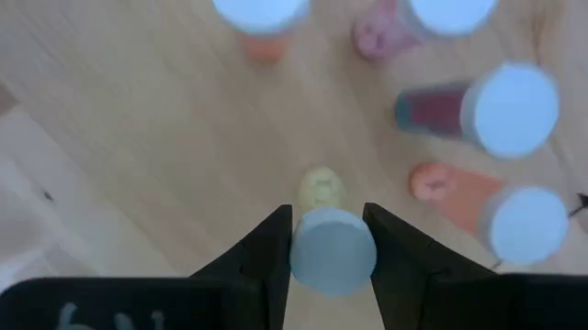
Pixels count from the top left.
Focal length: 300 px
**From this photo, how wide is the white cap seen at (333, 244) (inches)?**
Around 1.0 in, I'd say.

